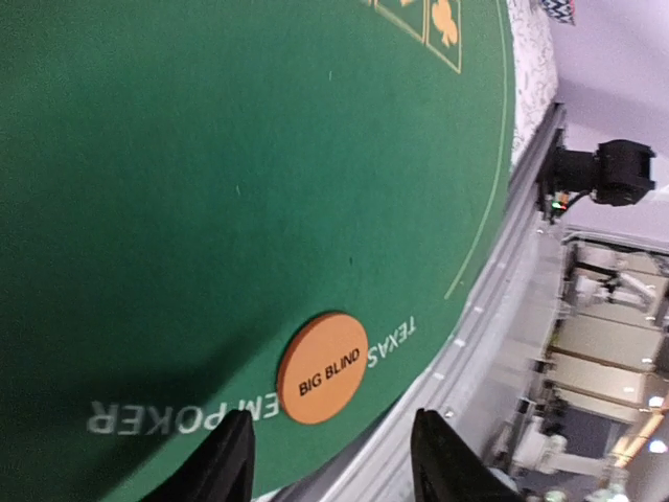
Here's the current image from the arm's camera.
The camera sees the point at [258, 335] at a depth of 4 in.
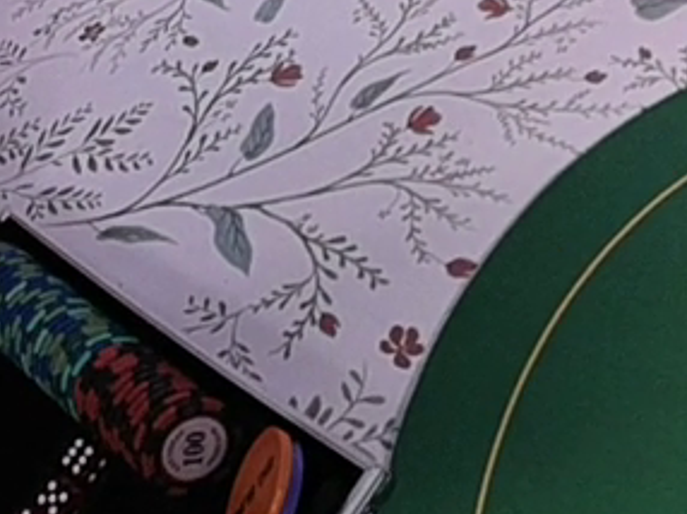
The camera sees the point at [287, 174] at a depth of 14 in.
